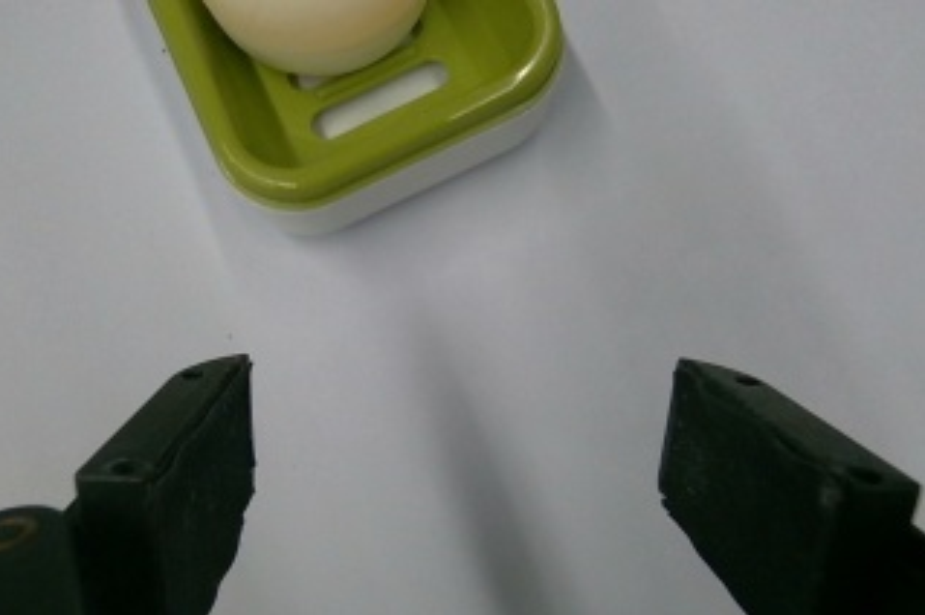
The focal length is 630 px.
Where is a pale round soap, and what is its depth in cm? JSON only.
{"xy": [317, 36], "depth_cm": 15.8}
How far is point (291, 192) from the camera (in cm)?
15.0
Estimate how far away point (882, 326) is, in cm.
17.1
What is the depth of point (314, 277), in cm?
18.5
